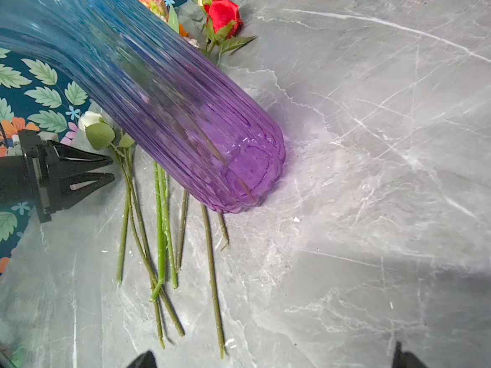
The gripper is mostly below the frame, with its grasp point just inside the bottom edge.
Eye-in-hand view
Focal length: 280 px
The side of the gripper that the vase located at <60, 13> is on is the left.
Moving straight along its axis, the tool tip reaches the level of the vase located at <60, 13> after 11.6 centimetres.
